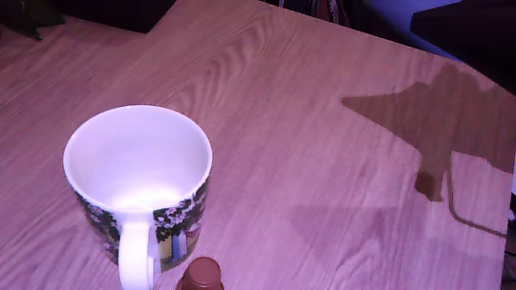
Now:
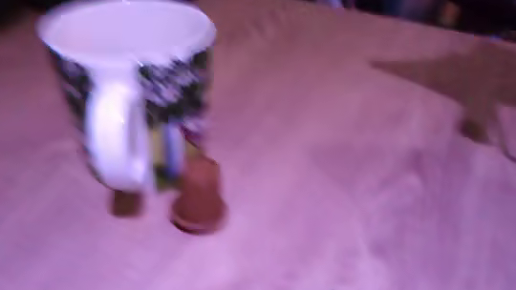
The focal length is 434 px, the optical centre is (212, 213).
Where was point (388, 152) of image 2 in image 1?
[354, 214]
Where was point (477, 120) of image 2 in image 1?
[432, 172]
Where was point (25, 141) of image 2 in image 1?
[39, 217]
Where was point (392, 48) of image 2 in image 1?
[363, 77]
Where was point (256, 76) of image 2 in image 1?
[239, 122]
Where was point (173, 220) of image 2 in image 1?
out of view
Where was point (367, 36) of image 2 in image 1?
[340, 61]
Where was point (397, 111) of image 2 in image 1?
[363, 162]
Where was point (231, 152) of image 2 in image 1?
[223, 221]
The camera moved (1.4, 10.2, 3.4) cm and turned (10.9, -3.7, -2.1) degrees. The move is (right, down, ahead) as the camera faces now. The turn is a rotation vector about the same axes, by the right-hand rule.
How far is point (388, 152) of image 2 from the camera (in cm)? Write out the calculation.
Same point in image 1: (354, 214)
Lens distortion: small
Without the rotation = (354, 214) rotated by (-10.9, 3.7, 2.1) degrees = (387, 305)
Shift in y = 305 - 152 = 153 px
Pixels from centre = 305 - 213 = 92 px
Depth = (focal length · move down - pixels from centre · move ahead) / shift = (434 · 10.2 - 92 · 3.4) / 153 = (4426.8 - 312.8) / 153 = 4114 / 153 = 26.9 cm
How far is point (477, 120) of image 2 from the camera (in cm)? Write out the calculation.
Same point in image 1: (432, 172)
Lens distortion: small
Without the rotation = (432, 172) rotated by (-10.9, 3.7, 2.1) degrees = (469, 264)
Shift in y = 264 - 120 = 144 px
Pixels from centre = 264 - 213 = 51 px
Depth = (focal length · move down - pixels from centre · move ahead) / shift = (434 · 10.2 - 51 · 3.4) / 144 = (4426.8 - 173.4) / 144 = 4253.4 / 144 = 29.5 cm
